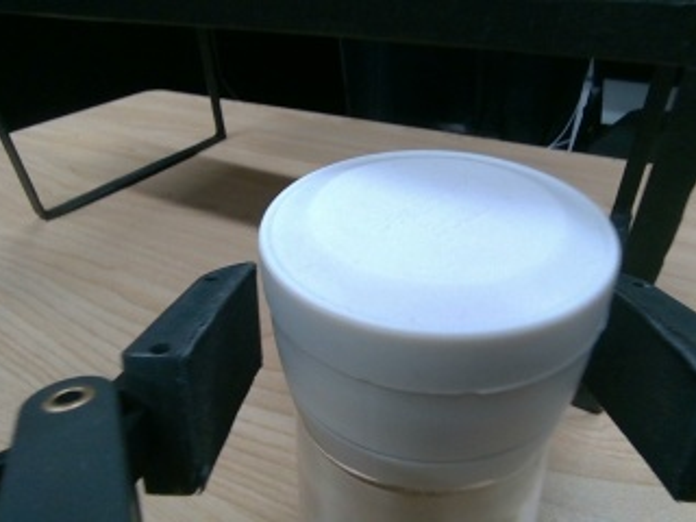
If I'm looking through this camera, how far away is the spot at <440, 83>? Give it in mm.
Roughly 1996 mm from the viewpoint.

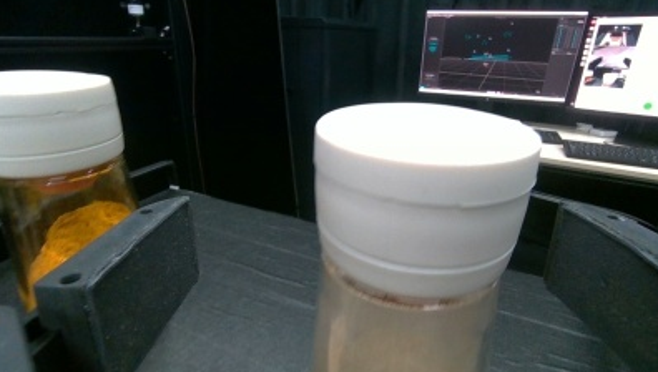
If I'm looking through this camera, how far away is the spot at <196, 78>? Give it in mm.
Roughly 1286 mm from the viewpoint.

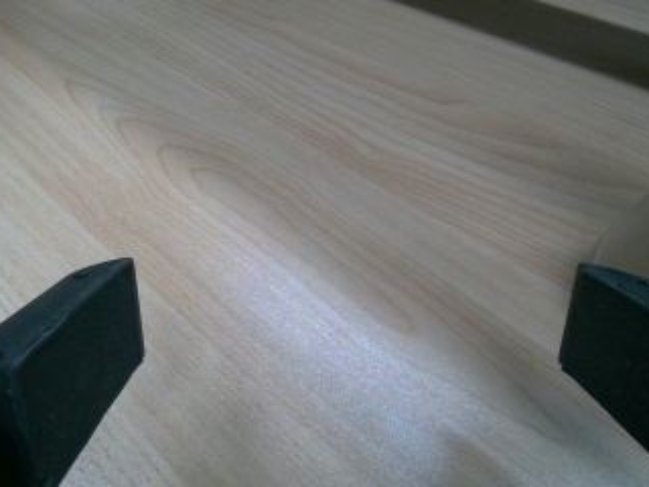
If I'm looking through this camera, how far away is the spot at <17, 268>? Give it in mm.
Roughly 149 mm from the viewpoint.

